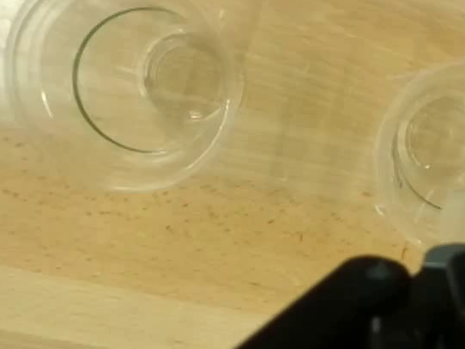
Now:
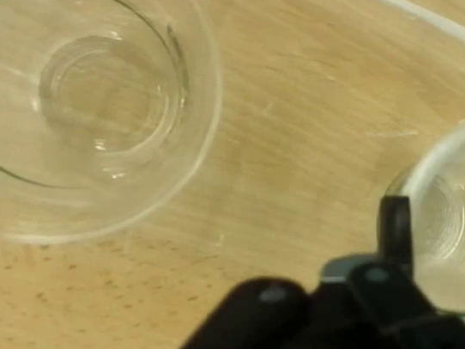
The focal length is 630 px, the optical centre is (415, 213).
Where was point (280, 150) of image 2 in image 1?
[320, 101]
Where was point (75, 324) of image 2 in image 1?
[194, 245]
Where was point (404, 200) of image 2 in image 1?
moved
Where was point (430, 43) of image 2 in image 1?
out of view
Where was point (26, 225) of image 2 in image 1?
[150, 178]
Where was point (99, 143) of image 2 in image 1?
[193, 114]
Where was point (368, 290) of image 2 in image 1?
on the gripper
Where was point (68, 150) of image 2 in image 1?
[168, 121]
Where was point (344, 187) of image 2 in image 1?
[375, 124]
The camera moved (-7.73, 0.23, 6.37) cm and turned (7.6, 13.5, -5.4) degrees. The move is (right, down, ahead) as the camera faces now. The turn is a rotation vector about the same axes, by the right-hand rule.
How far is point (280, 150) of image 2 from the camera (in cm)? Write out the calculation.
Match in image 1: (320, 101)
Lens distortion: small
Corrected for the turn = (320, 101) rotated by (-7.6, -13.5, 5.4) degrees = (170, 166)
Parallax in x = 170 − 280 = -110 px
Pixels from centre = 170 − 415 = -245 px
Depth = (focal length × move right − pixels from centre × move ahead) ÷ parallax = (630 × (-7.73) − (-245) × 6.37) ÷ (-110) = (-4869.9 − (-1560.65)) ÷ (-110) = -3309.25 ÷ (-110) = 30.1 cm
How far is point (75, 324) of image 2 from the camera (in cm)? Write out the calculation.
Match in image 1: (194, 245)
Lens distortion: small
Corrected for the turn = (194, 245) rotated by (-7.6, -13.5, 5.4) degrees = (-3, 308)
Parallax in x = -3 − 75 = -78 px
Pixels from centre = -3 − 415 = -418 px
Depth = (focal length × move right − pixels from centre × move ahead) ÷ parallax = (630 × (-7.73) − (-418) × 6.37) ÷ (-78) = (-4869.9 − (-2662.66)) ÷ (-78) = -2207.24 ÷ (-78) = 28.3 cm
